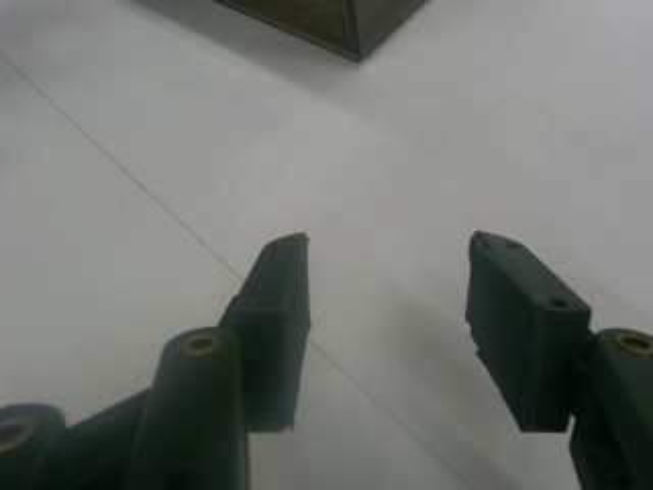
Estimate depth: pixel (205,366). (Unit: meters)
Pixel (205,366) sits about 0.06 m away.
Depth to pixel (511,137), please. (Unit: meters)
0.16 m from the camera.
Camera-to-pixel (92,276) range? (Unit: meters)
About 0.16 m from the camera.
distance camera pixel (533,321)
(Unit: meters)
Approximately 0.07 m.
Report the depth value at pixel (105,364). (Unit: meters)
0.14 m from the camera.
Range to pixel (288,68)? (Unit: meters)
About 0.20 m.
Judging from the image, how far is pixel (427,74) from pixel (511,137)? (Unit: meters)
Somewhere around 0.05 m.
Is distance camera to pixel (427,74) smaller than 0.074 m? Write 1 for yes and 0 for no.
0
